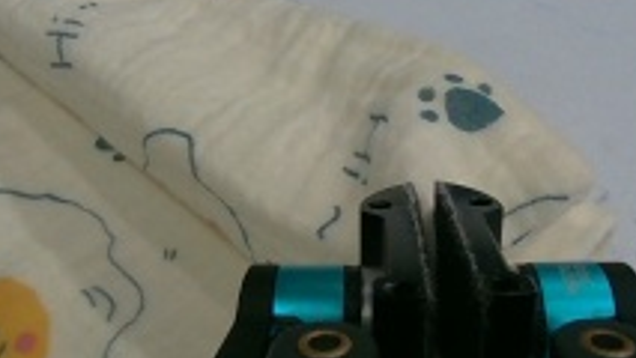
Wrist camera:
**Question:** Report the depth value at the cloth at (174, 70). Answer in mm. No need to be exact. Answer in JSON.
**Answer:** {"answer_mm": 177}

**Question:** Measure the straight-line distance from the point at (76, 338) to the cloth at (174, 70). Answer in mm. No need to be exact. Answer in JSON.
**Answer:** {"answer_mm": 73}

**Question:** How do the point at (165, 246) and the point at (365, 347) compare, which is closer to the camera? Answer in JSON.
**Answer:** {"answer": "point at (365, 347)"}

**Question:** How far is the point at (76, 338) from me, looking through this camera (mm)? No need to be exact. Answer in JSON.
**Answer:** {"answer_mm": 151}

**Question:** Check if the point at (192, 281) is closer to camera than the point at (610, 138). Answer in JSON.
**Answer:** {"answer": true}

**Question:** Who's farther from the camera here, the point at (231, 85) or the point at (559, 64)? Answer in JSON.
**Answer:** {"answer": "point at (559, 64)"}

